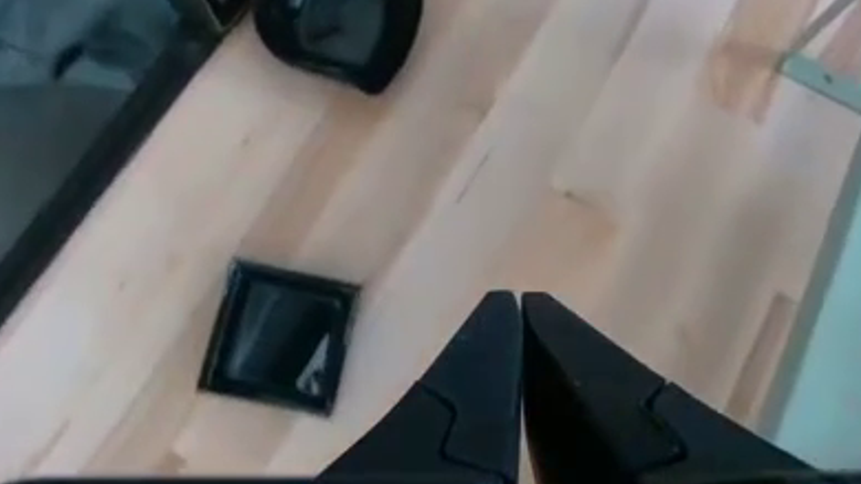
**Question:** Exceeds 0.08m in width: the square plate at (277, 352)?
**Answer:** no

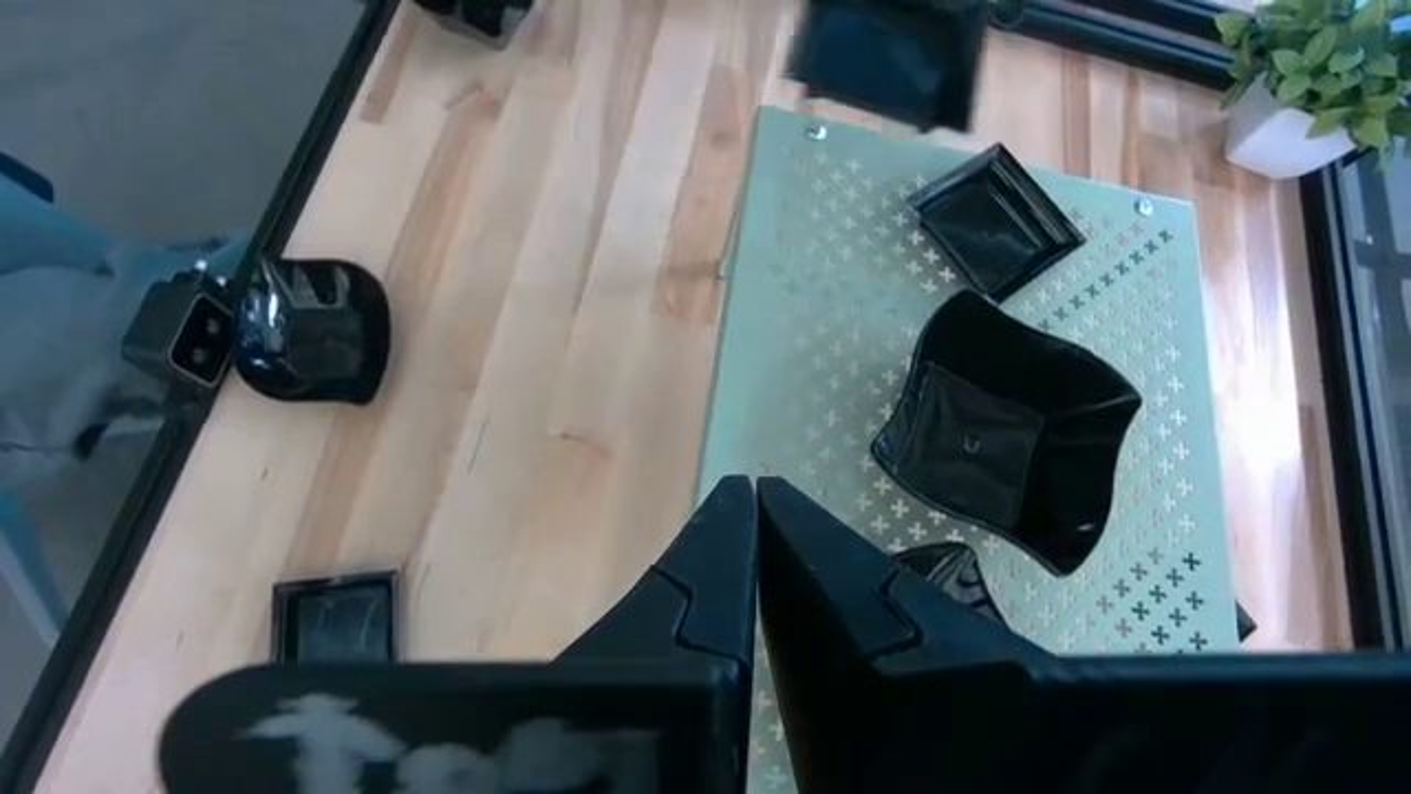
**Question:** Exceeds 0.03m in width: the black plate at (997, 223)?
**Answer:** yes

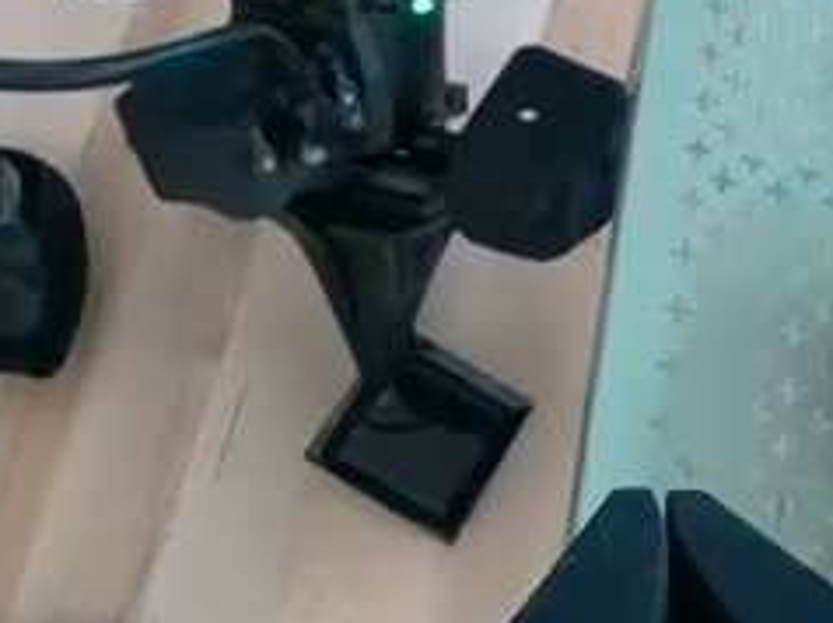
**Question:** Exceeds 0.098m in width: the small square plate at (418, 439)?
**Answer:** no

